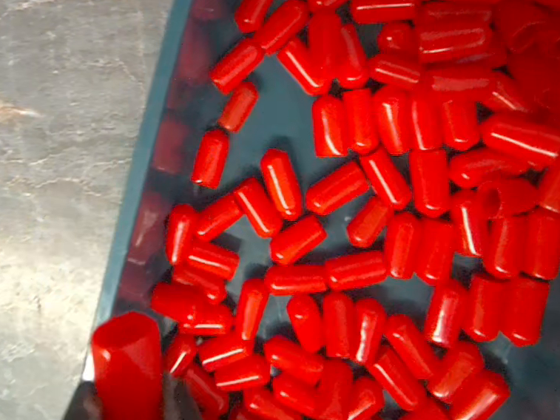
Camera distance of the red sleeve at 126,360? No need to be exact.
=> 3 inches
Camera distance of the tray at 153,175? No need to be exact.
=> 6 inches
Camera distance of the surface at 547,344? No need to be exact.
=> 9 inches
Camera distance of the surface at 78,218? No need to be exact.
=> 9 inches
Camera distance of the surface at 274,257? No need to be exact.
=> 9 inches
